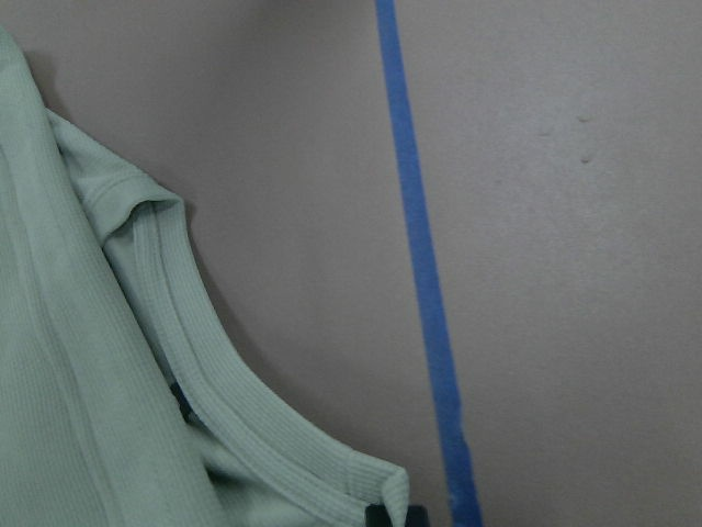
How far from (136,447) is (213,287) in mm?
73

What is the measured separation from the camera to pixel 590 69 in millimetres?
235

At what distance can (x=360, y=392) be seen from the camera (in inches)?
7.84

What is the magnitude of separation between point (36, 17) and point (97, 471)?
0.302 meters

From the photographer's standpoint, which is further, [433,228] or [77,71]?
[77,71]

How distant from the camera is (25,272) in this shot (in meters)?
0.241

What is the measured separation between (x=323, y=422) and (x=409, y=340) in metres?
0.046

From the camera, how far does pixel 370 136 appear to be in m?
0.245

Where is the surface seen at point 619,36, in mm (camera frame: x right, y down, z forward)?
(126, -107, 240)

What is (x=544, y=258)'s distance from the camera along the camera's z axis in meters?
0.206

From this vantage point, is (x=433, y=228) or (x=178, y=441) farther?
(x=433, y=228)

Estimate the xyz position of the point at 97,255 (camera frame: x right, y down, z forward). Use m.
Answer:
(-0.118, -0.003, 0.234)

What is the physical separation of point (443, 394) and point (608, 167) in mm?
119

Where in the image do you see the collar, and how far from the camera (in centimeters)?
(219, 372), 20.8 centimeters

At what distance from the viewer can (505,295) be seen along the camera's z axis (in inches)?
7.99

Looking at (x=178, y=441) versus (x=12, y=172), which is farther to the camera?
(x=12, y=172)

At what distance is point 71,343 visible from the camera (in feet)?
0.710

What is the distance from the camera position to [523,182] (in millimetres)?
220
